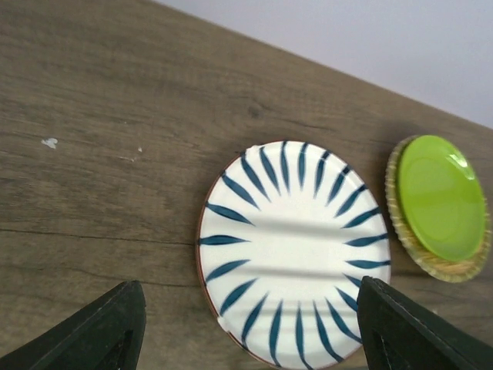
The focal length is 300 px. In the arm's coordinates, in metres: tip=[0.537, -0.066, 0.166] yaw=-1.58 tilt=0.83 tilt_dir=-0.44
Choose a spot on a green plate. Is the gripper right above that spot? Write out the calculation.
Green plate: pixel (441, 193)
Where the gripper would land: (167, 288)
Gap right in the image ≈ 0.322 m
Gap up in the image ≈ 0.107 m
Image right, in the arm's axes = (cos(yaw), sin(yaw)) = (cos(-1.58), sin(-1.58)) = (-0.009, -1.000)
Image up, in the arm's axes = (-sin(yaw), cos(yaw)) = (1.000, -0.009)
Move = gap right × image right + gap up × image up = 0.322 × (-0.009, -1.000) + 0.107 × (1.000, -0.009) = (0.104, -0.323) m
Goal = tip + move = (0.537, -0.066) + (0.104, -0.323) = (0.641, -0.389) m
Length of the move = √(0.104² + (-0.323)²) = 0.339 m
Lined up (within 0.02 m)? 0.339 ≥ 0.02, so no
